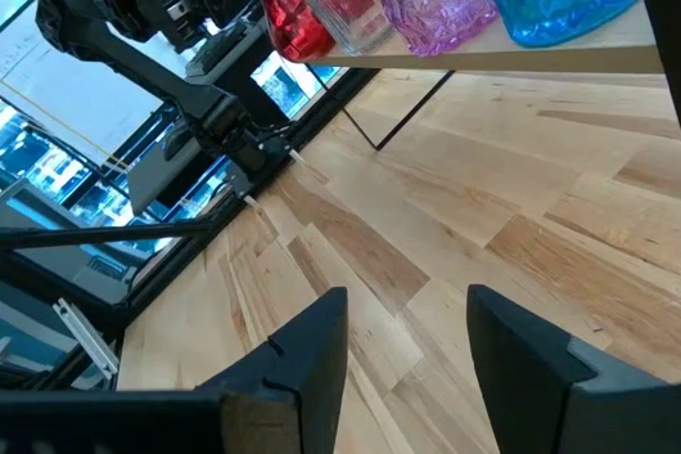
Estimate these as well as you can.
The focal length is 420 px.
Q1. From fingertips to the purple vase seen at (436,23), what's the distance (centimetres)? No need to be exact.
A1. approximately 17 cm

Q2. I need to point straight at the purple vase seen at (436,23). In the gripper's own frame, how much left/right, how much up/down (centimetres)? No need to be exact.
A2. 2 cm right / 8 cm up

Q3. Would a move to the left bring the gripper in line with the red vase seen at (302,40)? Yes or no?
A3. yes

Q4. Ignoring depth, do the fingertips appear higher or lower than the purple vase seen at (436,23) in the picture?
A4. lower

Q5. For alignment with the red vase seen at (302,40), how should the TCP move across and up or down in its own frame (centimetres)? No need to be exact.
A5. 8 cm left / 9 cm up

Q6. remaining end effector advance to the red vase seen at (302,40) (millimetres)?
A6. approximately 346 mm

